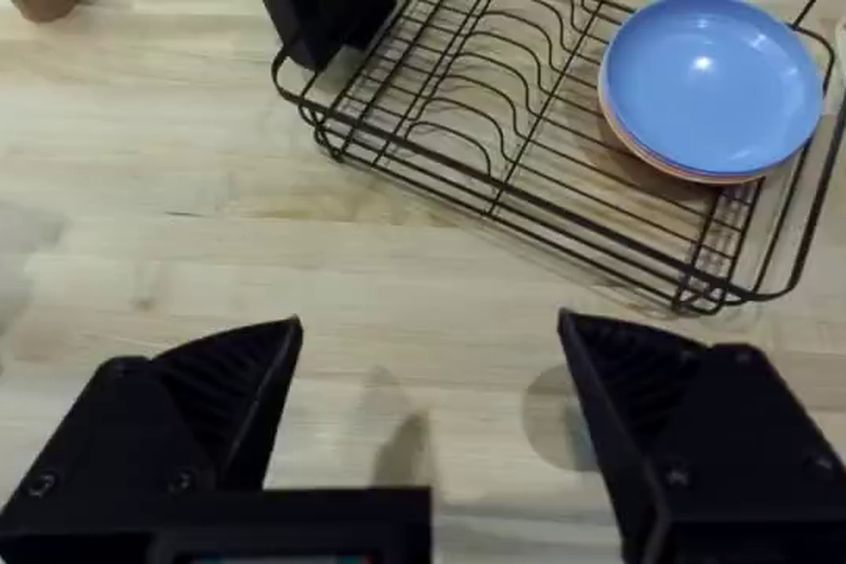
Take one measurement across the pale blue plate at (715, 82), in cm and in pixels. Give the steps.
Real size ≈ 18.1 cm
Opposite edges: (599, 92), (823, 92)
Size in the image = 823 − 599 = 224 px
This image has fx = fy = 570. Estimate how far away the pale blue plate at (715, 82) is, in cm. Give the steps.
Distance = focal length × real size / size in the image = 570 × 18.1 / 224 = 46.1 cm
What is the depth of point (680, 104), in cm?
49.3
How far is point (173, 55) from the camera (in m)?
0.565
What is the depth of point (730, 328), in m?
0.452
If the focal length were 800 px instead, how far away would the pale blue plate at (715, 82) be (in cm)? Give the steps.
Distance = focal length × real size / size in the image = 800 × 18.1 / 224 = 64.6 cm
